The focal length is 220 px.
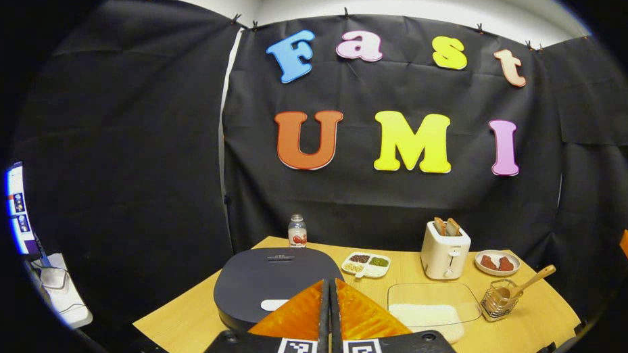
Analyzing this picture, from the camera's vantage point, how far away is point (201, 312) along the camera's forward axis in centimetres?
36.8

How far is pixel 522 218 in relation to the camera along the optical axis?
23.83 inches

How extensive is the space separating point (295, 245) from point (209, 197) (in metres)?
0.538

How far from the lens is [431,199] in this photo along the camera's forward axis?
0.790 metres

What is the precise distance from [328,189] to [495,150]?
75.6 cm

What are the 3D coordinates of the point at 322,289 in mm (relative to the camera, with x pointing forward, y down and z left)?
(125, 84, -4)

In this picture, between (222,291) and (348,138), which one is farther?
(348,138)

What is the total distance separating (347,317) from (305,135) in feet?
2.868

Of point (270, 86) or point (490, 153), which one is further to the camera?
point (270, 86)

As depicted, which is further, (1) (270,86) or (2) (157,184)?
(1) (270,86)

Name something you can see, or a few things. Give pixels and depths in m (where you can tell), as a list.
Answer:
- wooden spoon [534, 279]
- small divided dish [366, 263]: 0.655 m
- pale button [275, 305]
- dark-lidded rice cooker [265, 276]
- bottle [297, 231]: 0.679 m
- white toaster [444, 252]: 0.486 m

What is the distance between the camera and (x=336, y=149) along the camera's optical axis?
34.68 inches

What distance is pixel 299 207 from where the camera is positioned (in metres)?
0.924

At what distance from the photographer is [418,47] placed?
2.470 ft

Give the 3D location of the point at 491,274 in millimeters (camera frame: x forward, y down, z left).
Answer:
(452, 361, -570)

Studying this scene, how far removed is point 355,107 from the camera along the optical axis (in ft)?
2.808

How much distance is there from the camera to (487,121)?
69.0 cm

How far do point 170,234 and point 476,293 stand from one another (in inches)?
46.23
